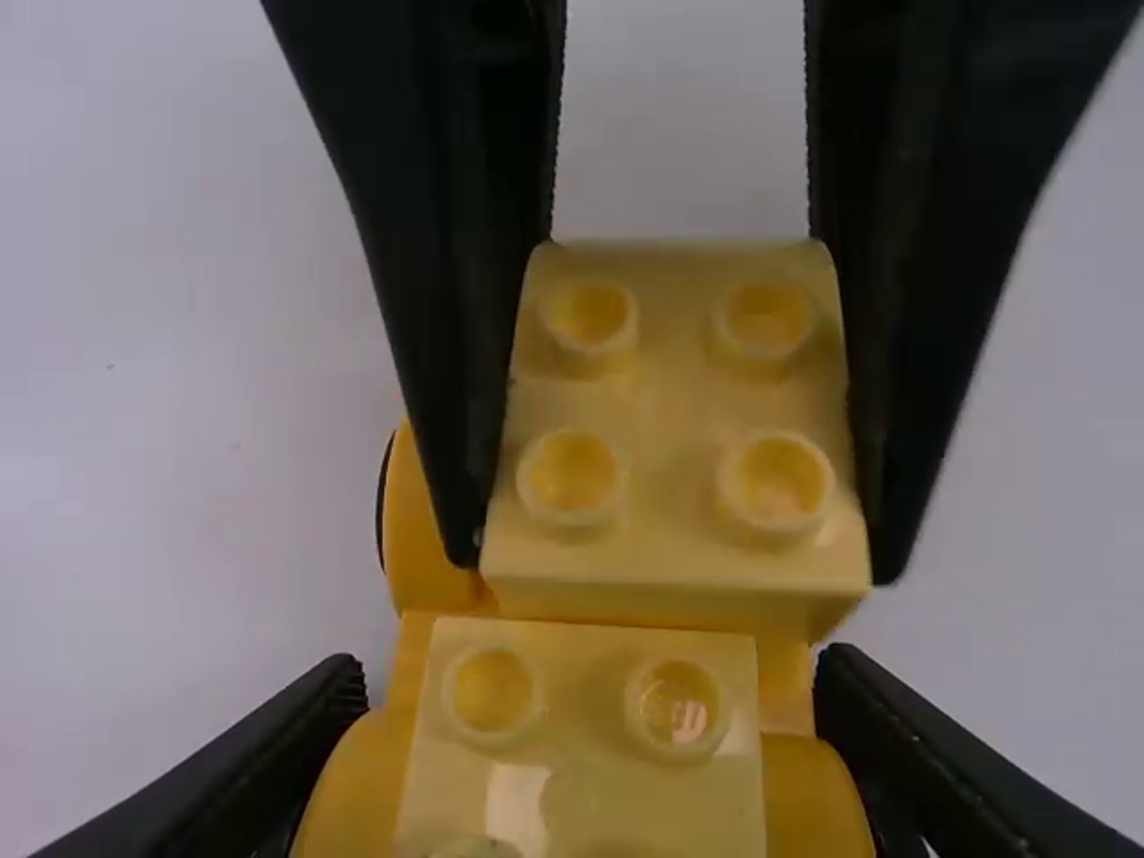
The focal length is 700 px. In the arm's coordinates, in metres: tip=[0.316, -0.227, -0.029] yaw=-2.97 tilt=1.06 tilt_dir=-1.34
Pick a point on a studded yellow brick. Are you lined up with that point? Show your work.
Studded yellow brick: pixel (674, 429)
Where the gripper would land if lowered vertically: (590, 688)
Gap right in the picture ≈ 0.012 m
Gap up in the picture ≈ 0.011 m
Picture right, in the arm's axes = (cos(yaw), sin(yaw)) = (cos(-2.97), sin(-2.97)) = (-0.985, -0.171)
Picture up, in the arm's axes = (-sin(yaw), cos(yaw)) = (0.171, -0.985)
Move = gap right · picture right + gap up · picture up = 0.012 · (-0.985, -0.171) + 0.011 · (0.171, -0.985) = (-0.010, -0.013) m
Goal = tip + move = (0.316, -0.227) + (-0.010, -0.013) = (0.306, -0.240) m
Distance to move = √((-0.010)² + (-0.013)²) = 0.016 m
Lined up (within 0.02 m)? 0.016 < 0.02, so yes
